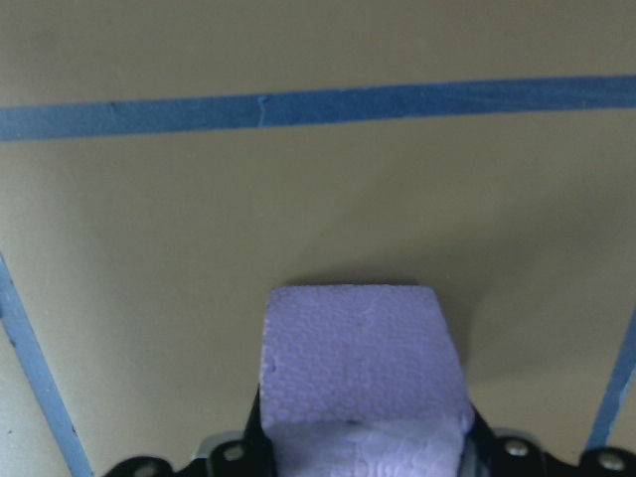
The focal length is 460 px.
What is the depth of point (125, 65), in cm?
13.3
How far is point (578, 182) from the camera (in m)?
0.156
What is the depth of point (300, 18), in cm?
12.9
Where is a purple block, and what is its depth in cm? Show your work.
Pixel: (365, 395)
Edges: (260, 381), (463, 381)
Span in pixels = 463 - 260 = 203 px
True span: about 5.7 cm
Depth = focal length * true span / span in pixels = 460 * 5.7 / 203 = 12.9 cm
